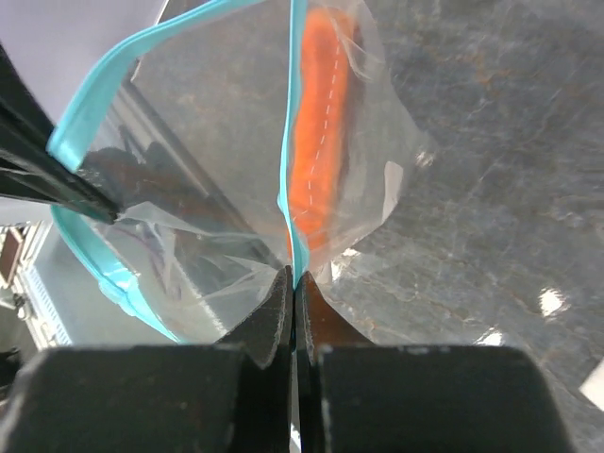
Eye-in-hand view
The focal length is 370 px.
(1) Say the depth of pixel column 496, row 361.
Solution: The camera is 1.3 inches from pixel column 496, row 361.
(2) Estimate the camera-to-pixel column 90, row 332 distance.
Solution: It's about 28.0 inches away.
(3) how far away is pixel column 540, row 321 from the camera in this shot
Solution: Close to 12.9 inches.
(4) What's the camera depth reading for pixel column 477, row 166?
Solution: Its depth is about 13.9 inches.
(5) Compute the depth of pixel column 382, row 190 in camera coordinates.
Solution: 15.4 inches, roughly.
